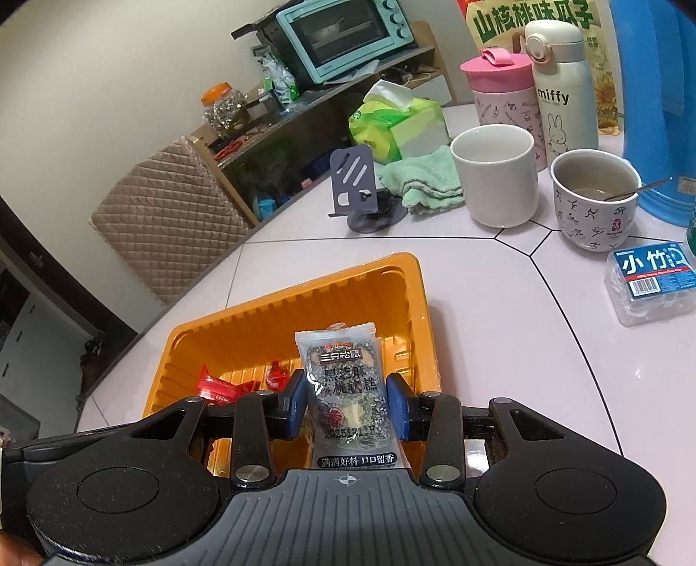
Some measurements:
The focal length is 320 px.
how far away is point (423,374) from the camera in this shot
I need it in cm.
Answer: 17.7
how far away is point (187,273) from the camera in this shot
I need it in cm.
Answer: 104.5
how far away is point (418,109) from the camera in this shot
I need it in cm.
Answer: 39.6
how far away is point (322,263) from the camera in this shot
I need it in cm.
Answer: 39.6
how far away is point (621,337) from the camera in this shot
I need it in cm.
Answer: 18.6
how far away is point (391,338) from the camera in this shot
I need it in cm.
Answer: 28.0
